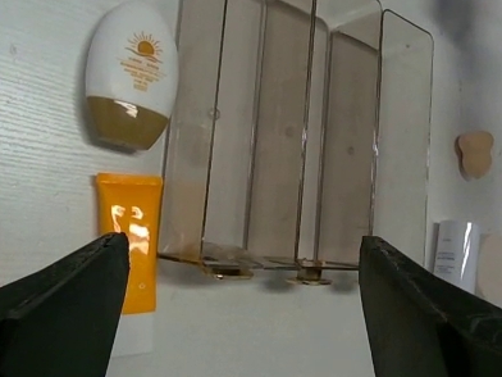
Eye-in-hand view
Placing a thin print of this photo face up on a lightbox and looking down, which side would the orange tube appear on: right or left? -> left
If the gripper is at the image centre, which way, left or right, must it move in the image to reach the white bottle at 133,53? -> left
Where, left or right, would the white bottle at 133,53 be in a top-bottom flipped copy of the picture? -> left
